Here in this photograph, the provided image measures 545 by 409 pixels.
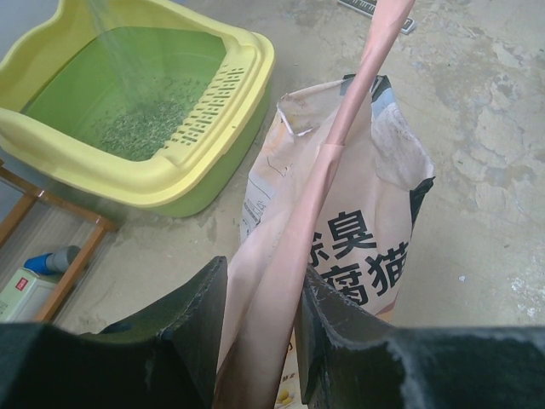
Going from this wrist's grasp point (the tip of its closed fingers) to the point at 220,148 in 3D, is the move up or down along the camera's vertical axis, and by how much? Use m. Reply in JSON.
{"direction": "up", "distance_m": 0.087}

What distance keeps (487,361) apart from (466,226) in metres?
0.35

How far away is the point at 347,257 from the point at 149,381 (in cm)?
13.6

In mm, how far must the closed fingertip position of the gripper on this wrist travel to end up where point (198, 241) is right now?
274

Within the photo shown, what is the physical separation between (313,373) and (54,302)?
406 millimetres

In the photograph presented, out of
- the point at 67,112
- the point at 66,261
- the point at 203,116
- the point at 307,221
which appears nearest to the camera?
the point at 307,221

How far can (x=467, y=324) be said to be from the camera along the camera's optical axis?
0.30 metres

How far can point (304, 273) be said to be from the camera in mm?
115

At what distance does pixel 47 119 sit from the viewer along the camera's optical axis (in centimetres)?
51.1

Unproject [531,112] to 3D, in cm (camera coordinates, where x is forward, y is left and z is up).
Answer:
(37.8, -29.5, 10.9)

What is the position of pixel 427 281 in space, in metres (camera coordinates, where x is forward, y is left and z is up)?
(0.323, -0.148, -0.073)

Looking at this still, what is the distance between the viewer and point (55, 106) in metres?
0.52

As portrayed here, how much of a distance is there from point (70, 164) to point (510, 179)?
48.1cm

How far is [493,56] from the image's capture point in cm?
42.8

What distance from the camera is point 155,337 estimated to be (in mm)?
64

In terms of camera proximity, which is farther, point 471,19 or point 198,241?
point 471,19

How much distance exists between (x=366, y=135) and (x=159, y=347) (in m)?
0.14

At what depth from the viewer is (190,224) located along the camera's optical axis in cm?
42.2

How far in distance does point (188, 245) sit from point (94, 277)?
0.13m

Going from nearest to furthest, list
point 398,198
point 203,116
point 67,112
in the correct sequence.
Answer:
point 398,198, point 203,116, point 67,112

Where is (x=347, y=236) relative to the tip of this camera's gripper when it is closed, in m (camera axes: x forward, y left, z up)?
(0.028, -0.046, 0.009)

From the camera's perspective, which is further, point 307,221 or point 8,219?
point 8,219

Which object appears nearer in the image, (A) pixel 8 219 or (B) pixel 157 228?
(B) pixel 157 228

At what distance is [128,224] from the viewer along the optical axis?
447 mm

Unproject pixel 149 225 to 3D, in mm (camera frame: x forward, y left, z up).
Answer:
(437, 168, -24)

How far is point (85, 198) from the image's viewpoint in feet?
1.59

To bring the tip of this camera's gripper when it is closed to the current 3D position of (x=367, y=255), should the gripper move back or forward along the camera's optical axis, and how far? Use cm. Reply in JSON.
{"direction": "forward", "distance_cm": 2.8}
